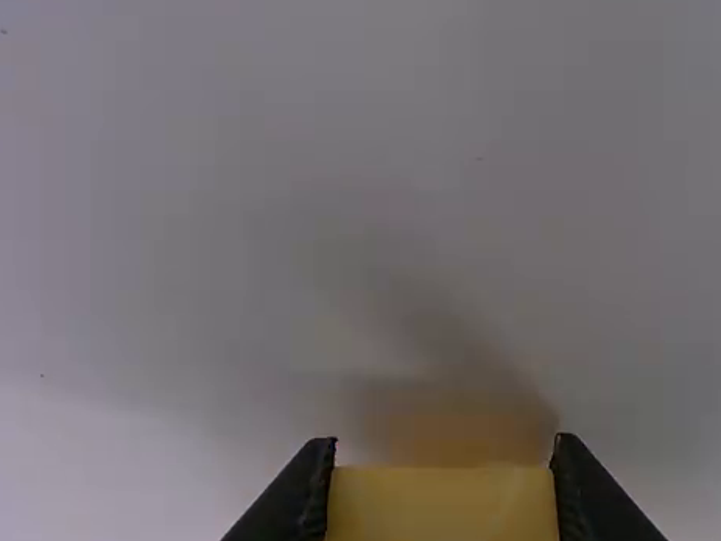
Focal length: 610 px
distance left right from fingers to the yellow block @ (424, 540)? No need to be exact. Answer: left by 3 millimetres
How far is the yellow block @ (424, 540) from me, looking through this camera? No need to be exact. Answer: 83 millimetres
